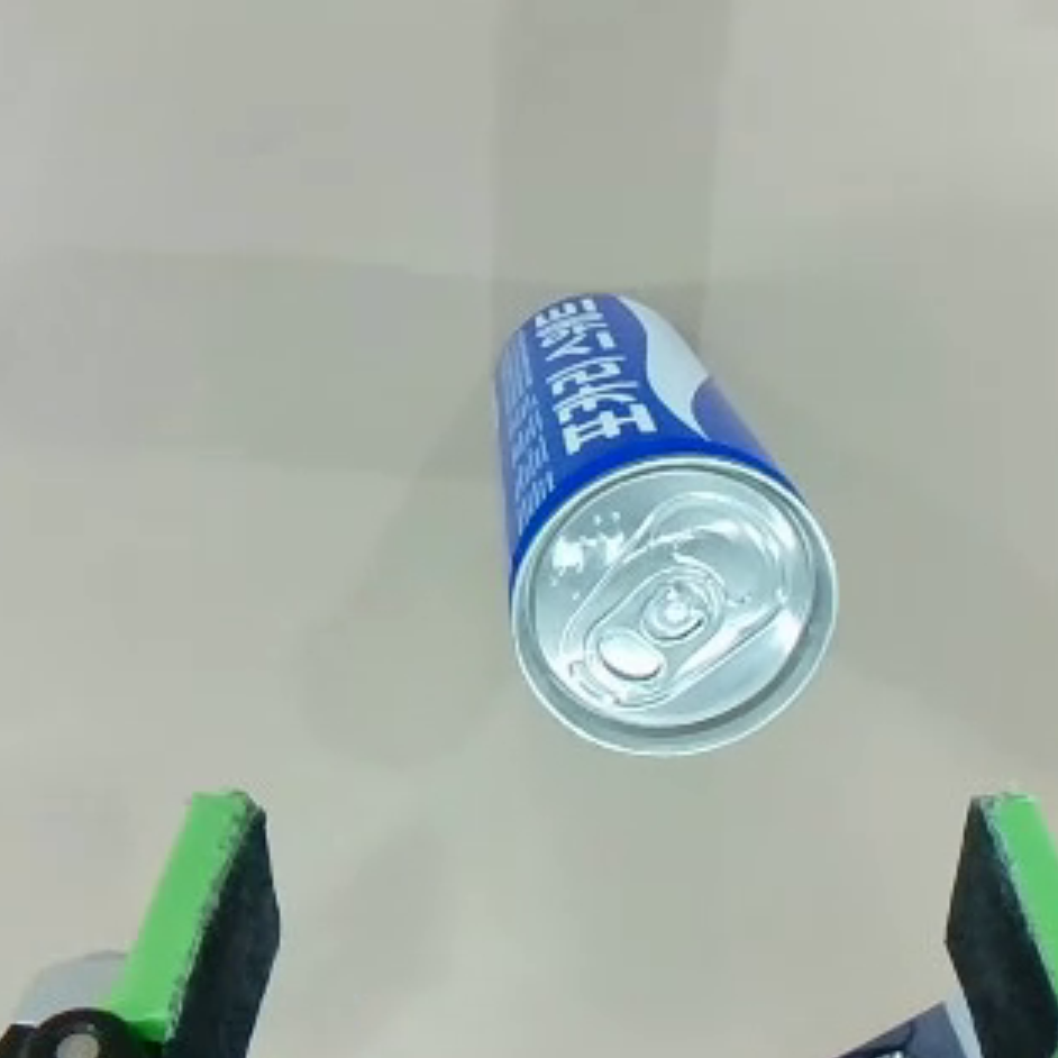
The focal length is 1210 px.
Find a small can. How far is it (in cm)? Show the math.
Position in the image: (672, 561)
Edge pixels: (511, 532), (810, 512)
Size in pixels = √((810 - 511)² + (532 - 512)²) = 300 px
Real size ≈ 4.7 cm
Depth = focal length × real size / size in pixels = 1210 × 4.7 / 300 = 19.0 cm
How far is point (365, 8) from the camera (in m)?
0.27
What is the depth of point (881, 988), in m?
0.40
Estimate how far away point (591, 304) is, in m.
0.28
